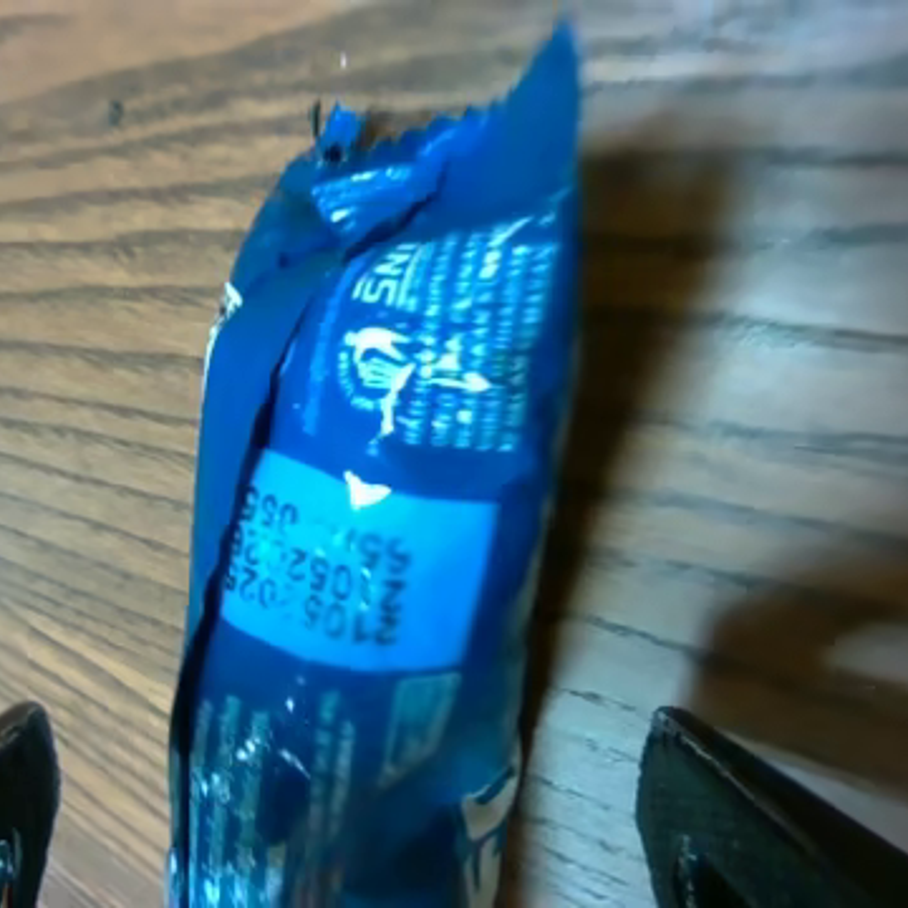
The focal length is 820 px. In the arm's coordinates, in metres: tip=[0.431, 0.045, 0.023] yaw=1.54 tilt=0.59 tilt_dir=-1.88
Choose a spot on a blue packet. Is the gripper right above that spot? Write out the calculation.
Blue packet: at (377, 505)
Where the gripper would land: (340, 750)
Gap right in the picture: about 0.011 m
Gap up in the picture: about 0.035 m
Picture right, in the arm's axes = (cos(yaw), sin(yaw)) = (cos(1.54), sin(1.54)) = (0.031, 1.000)
Picture up, in the arm's axes = (-sin(yaw), cos(yaw)) = (-1.000, 0.031)
Move = gap right * picture right + gap up * picture up = 0.011 * (0.031, 1.000) + 0.035 * (-1.000, 0.031) = (-0.035, 0.012) m
Goal = tip + move = (0.431, 0.045) + (-0.035, 0.012) = (0.396, 0.057) m
Length of the move = sqrt((-0.035)^2 + 0.012^2) = 0.037 m
Lined up (within 0.02 m)? 0.037 >= 0.02, so no
